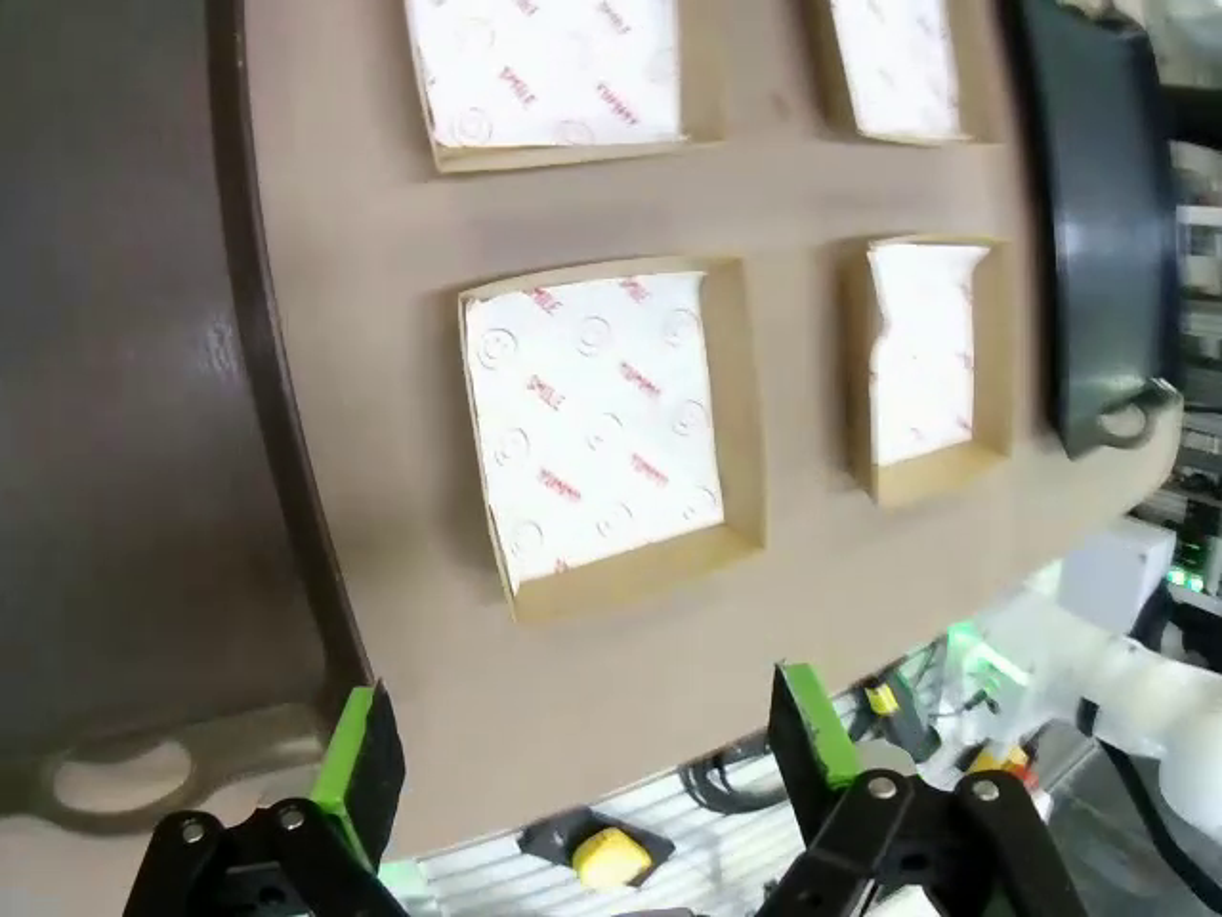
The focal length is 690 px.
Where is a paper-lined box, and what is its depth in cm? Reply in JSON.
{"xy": [602, 430], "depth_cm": 32.0}
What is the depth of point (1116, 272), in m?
0.479
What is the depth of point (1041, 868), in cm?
6.6
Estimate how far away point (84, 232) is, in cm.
20.8
